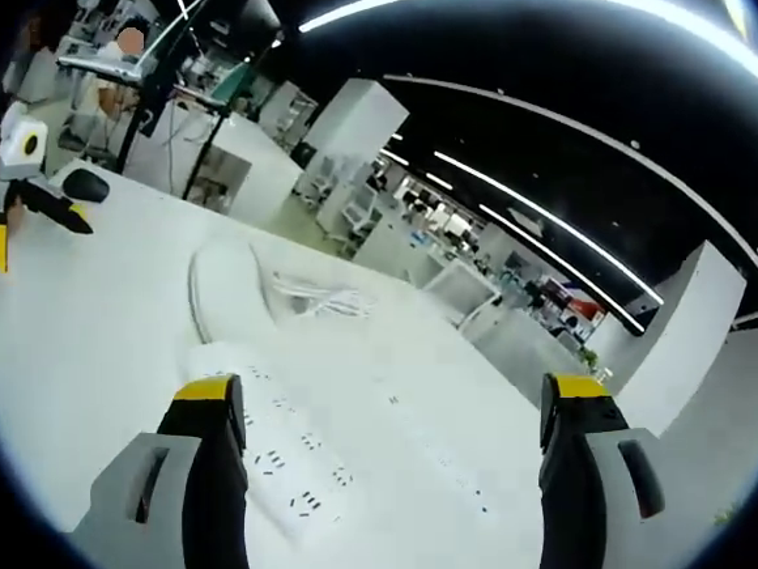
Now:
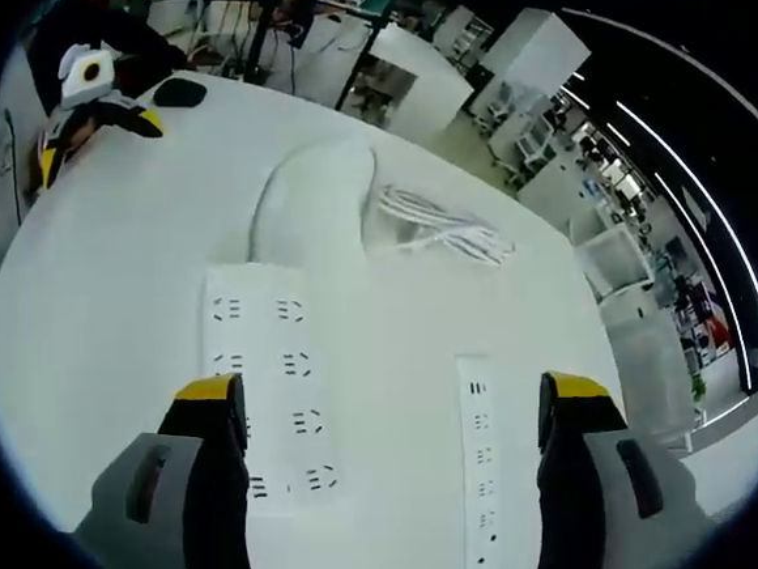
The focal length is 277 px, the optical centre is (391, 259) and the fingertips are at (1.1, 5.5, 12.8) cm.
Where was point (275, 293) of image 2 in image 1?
[241, 361]
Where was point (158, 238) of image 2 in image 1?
[119, 333]
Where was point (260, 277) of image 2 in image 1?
[225, 352]
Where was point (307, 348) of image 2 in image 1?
[283, 393]
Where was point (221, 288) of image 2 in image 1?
[201, 365]
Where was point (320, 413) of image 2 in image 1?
[315, 434]
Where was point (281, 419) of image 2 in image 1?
[291, 442]
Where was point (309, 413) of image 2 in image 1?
[308, 435]
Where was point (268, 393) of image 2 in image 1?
[273, 426]
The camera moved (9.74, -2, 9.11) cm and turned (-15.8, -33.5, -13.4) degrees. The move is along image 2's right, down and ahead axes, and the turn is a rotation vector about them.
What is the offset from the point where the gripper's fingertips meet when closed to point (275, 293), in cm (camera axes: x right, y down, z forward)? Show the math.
In image 1: (241, 361)
Lens distortion: too large to triangulate
Depth by eye ≈ 21.6 cm
Right of the camera ≈ -9.8 cm
Down from the camera ≈ 2.9 cm
From the fingertips = (right, down, depth) - fingertips = (-9.8, 2.9, 21.6) - (1.1, 5.5, 12.8) = (-10.9, -2.6, 8.8) cm
Would closing now pinch that exact spot? no
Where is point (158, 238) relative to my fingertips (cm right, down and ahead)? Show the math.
In image 1: (119, 333)
Lens distortion: too large to triangulate
Depth by eye ≈ 20.5 cm
Right of the camera ≈ -23.5 cm
Down from the camera ≈ -2.1 cm
From the fingertips = (right, down, depth) - fingertips = (-23.5, -2.1, 20.5) - (1.1, 5.5, 12.8) = (-24.6, -7.6, 7.7) cm
Would closing now pinch that exact spot? no
